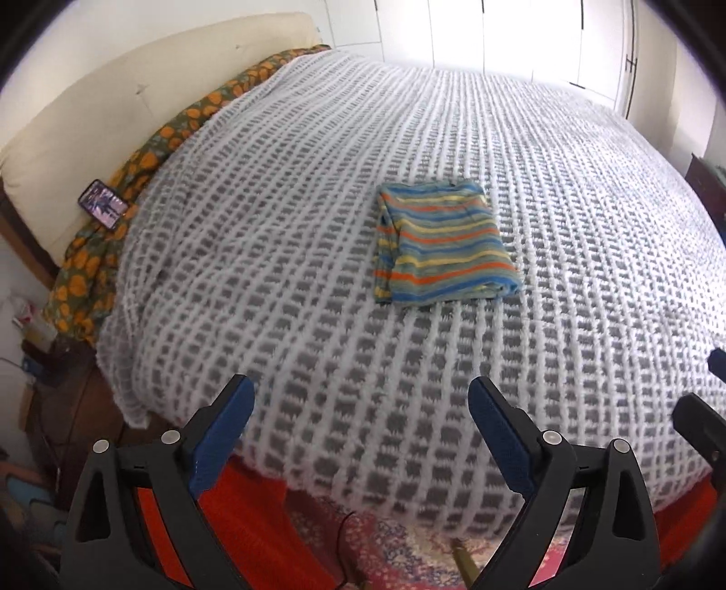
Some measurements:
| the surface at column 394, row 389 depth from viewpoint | 277 millimetres |
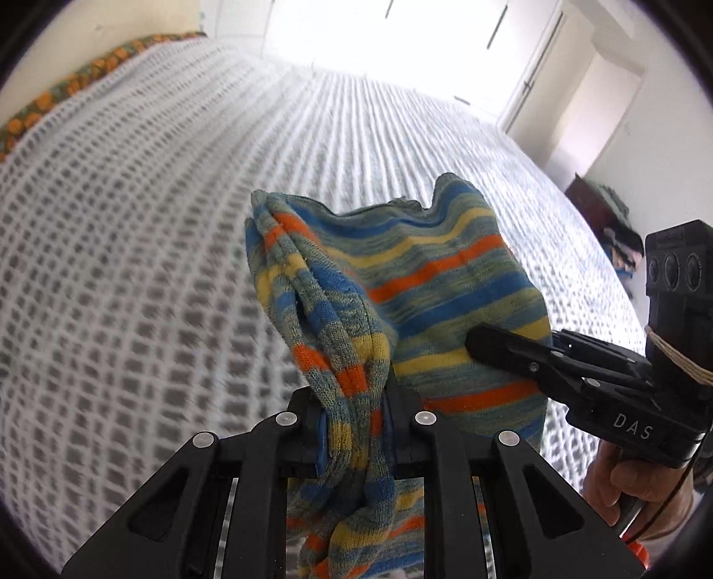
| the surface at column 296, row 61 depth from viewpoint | 1394 millimetres |
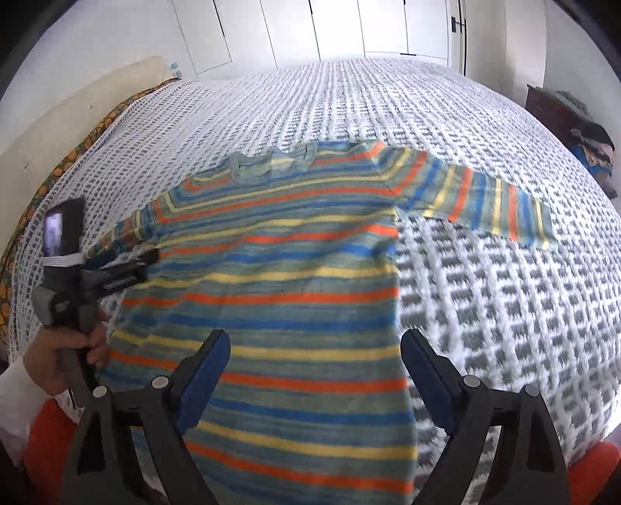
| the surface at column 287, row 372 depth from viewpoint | 188 millimetres |
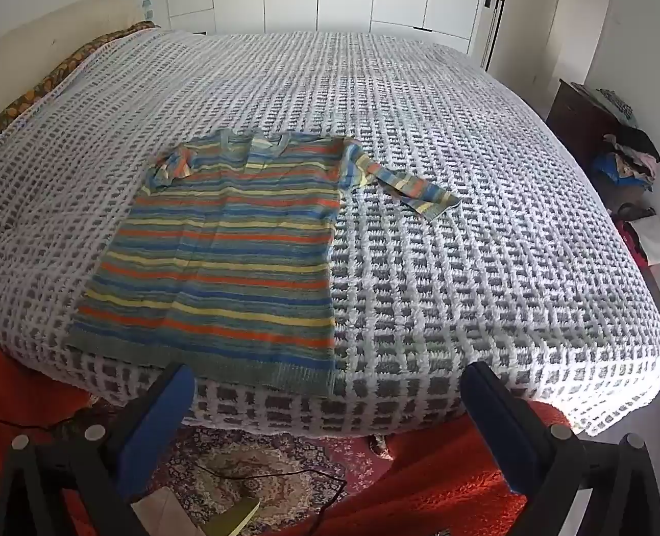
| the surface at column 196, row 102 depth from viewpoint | 776 millimetres |
